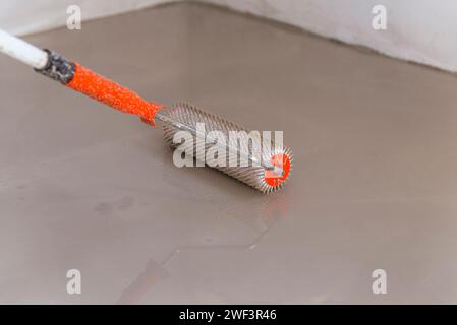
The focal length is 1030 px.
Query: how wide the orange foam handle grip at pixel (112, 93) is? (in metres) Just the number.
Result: 0.03
